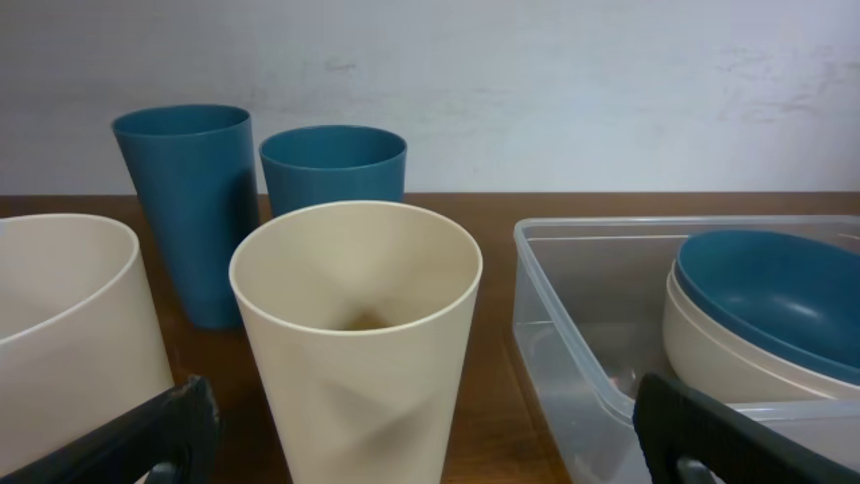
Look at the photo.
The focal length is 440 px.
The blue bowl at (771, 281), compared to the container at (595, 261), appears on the right side in the image.
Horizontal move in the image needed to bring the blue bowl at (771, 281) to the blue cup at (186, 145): left.
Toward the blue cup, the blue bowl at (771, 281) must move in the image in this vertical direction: up.
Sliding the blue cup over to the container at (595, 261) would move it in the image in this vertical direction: down.
